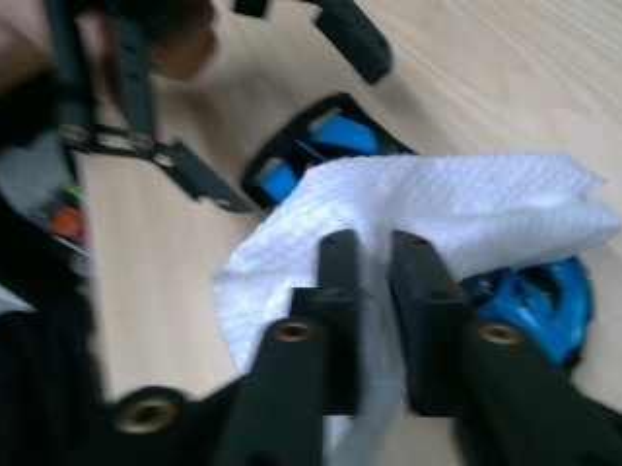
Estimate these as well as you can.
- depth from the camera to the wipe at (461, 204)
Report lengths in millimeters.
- Around 117 millimetres.
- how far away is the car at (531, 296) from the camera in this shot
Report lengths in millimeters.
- Around 139 millimetres.
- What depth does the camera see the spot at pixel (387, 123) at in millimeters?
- Around 225 millimetres.
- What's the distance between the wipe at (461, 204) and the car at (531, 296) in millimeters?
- Around 49 millimetres.
